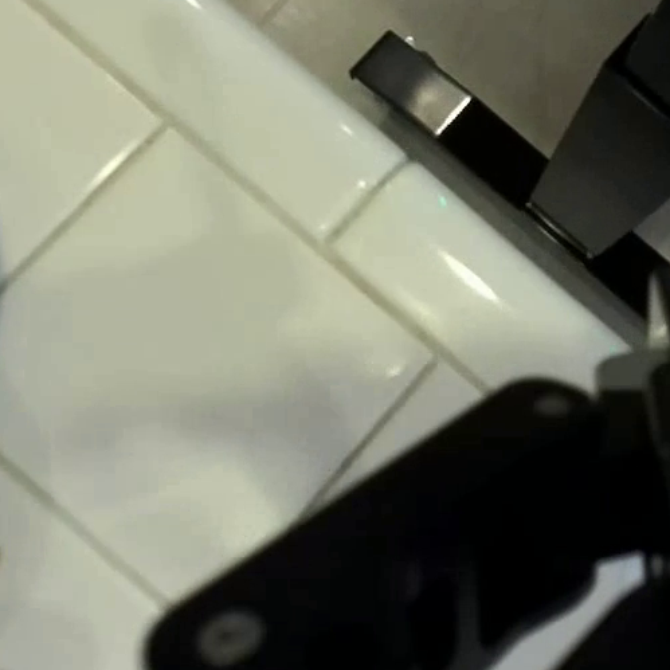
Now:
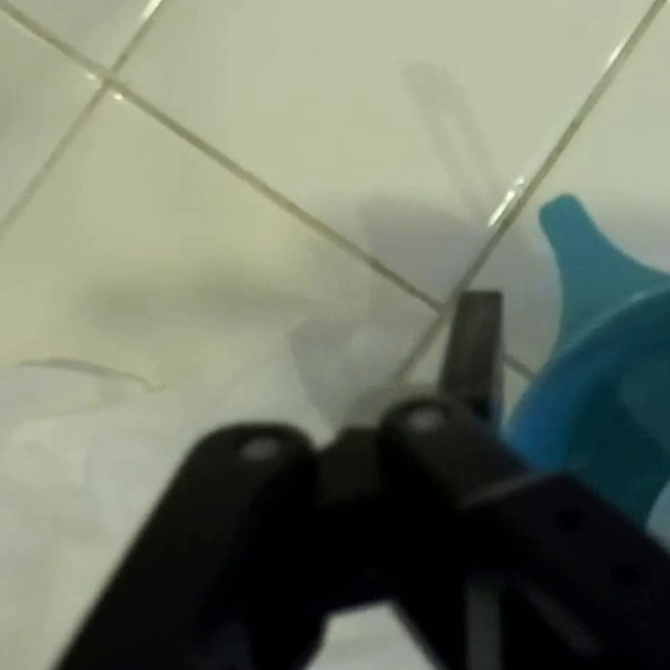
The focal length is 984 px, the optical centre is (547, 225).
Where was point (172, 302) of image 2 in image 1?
out of view
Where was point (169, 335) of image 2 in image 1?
out of view
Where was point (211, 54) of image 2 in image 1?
out of view
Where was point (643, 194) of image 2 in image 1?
out of view
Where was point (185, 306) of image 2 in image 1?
out of view
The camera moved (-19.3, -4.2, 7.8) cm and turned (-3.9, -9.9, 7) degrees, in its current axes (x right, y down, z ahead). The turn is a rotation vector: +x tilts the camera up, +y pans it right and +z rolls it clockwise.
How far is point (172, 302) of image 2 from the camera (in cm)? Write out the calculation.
Same point in image 1: out of view, so can't triangulate
Depth ≈ 25.9 cm
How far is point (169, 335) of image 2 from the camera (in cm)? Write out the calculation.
Same point in image 1: out of view, so can't triangulate
Depth ≈ 25.9 cm
